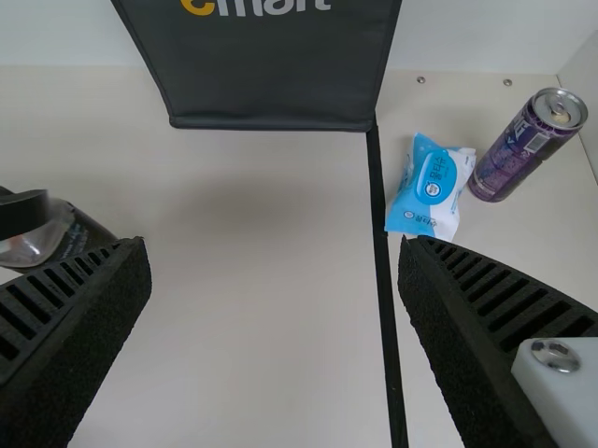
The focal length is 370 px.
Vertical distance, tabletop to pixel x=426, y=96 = 0.0 inches
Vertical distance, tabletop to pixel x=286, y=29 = 6.5 inches
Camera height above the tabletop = 16.9 inches
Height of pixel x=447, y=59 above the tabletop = 0.9 inches
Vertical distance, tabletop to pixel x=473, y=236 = 0.0 inches
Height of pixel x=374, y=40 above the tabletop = 5.9 inches
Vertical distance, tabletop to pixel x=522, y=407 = 14.4 inches
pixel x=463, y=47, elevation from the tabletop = 1.7 inches
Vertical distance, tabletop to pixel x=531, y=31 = 2.9 inches
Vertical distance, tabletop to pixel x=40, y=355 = 14.1 inches
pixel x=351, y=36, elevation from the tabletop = 6.1 inches
